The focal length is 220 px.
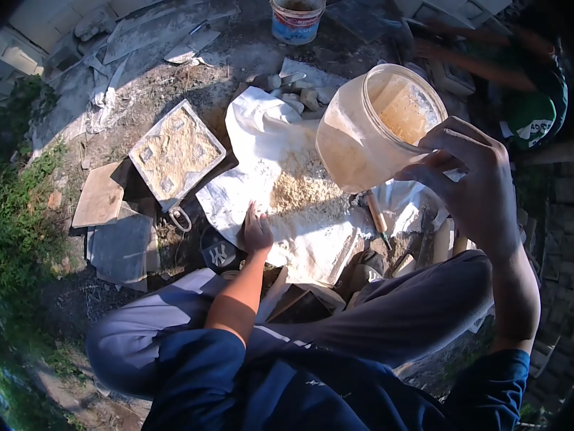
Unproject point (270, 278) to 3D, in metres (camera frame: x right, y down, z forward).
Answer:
(-0.048, 0.189, 0.650)

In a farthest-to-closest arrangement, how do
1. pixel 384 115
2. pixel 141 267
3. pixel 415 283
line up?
1. pixel 141 267
2. pixel 415 283
3. pixel 384 115

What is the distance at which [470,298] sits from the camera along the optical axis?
0.909ft

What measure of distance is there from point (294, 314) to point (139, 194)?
658 millimetres

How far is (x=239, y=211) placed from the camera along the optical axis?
1.993ft

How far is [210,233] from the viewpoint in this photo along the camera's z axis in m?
0.636

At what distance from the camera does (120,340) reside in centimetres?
21.3

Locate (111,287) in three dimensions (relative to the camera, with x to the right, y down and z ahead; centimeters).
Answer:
(-67.7, 27.2, 62.1)

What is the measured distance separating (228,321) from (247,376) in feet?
0.332

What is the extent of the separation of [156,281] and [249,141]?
1.802 ft

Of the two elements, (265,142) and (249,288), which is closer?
(249,288)

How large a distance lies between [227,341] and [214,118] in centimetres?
66.2

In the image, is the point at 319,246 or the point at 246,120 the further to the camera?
the point at 319,246

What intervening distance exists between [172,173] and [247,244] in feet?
0.966

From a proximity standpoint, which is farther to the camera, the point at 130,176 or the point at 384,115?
the point at 130,176

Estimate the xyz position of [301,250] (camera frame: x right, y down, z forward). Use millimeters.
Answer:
(43, 104, 662)

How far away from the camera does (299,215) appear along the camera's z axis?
67.2 cm

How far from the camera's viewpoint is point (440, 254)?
679mm

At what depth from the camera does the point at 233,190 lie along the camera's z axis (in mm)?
568

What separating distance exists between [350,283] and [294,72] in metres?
0.751

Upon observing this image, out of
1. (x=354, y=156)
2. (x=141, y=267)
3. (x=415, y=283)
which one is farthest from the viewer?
(x=141, y=267)

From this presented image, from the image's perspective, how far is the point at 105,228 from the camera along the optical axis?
0.567m

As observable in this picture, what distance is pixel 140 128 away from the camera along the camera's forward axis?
649mm
